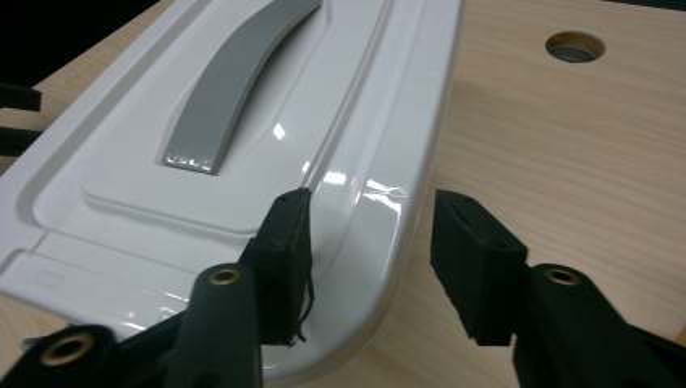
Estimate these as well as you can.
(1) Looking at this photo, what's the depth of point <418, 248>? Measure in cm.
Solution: 24.3 centimeters
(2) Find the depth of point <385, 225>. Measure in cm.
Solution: 11.3 centimeters
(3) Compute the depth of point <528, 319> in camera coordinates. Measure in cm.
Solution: 6.9 centimeters
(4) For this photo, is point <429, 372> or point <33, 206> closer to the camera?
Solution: point <33, 206>
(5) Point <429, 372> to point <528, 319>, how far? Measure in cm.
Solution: 15.3 centimeters
